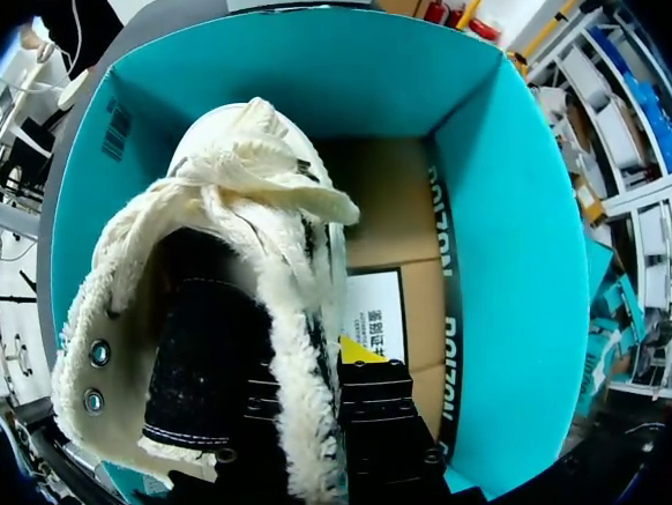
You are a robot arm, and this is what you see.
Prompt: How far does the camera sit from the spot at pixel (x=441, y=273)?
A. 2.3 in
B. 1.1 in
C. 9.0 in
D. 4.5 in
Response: C

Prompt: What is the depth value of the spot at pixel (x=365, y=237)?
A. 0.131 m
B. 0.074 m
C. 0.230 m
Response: C

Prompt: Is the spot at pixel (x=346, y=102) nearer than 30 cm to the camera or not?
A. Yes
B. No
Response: A

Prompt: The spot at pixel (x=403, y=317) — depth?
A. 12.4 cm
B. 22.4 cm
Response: B

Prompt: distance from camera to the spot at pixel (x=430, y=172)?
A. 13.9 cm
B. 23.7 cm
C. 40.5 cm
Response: B

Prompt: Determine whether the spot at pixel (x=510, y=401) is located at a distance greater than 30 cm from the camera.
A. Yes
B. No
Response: B

